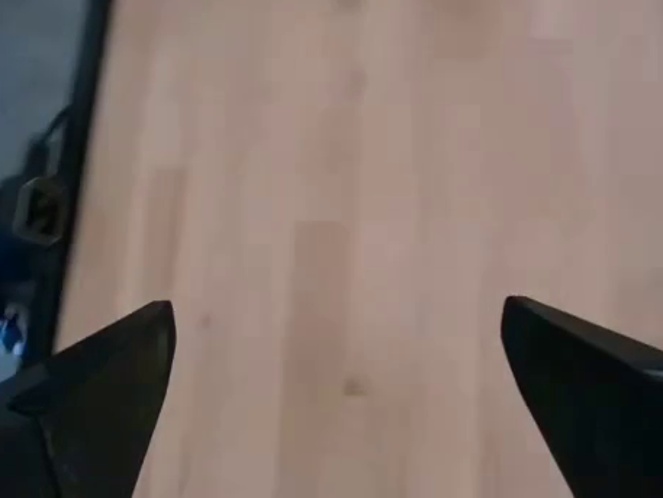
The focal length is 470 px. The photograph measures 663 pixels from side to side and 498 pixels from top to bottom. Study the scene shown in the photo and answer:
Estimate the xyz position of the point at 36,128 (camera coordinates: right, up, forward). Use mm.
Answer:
(-267, 109, 404)

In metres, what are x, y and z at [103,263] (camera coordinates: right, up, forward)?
(-0.190, -0.012, 0.379)

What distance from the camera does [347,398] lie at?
1.139 feet

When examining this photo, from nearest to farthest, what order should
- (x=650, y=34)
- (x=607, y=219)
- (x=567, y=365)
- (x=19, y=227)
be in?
1. (x=567, y=365)
2. (x=19, y=227)
3. (x=607, y=219)
4. (x=650, y=34)

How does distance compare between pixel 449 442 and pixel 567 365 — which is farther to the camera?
pixel 449 442

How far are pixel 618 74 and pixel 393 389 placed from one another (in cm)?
30.1

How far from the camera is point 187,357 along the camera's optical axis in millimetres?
359

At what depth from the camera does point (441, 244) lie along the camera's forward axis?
1.202 feet

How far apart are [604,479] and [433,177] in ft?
1.027

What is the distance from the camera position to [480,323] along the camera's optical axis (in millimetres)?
353

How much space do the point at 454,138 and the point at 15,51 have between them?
1.361 feet

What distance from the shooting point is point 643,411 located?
0.073 metres

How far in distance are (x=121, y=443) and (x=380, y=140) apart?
338 mm

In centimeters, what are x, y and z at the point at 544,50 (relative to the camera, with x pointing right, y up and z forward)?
(17.1, 16.1, 39.4)

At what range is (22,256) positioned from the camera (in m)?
0.380

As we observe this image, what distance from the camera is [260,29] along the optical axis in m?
0.414

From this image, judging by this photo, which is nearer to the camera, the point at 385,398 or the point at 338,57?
the point at 385,398

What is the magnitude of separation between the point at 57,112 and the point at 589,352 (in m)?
0.457

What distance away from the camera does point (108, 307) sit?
371mm

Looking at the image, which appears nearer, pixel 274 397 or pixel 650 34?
pixel 274 397

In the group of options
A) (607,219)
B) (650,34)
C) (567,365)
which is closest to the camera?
(567,365)

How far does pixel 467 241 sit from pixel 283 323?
0.502 ft

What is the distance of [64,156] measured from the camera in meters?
0.395
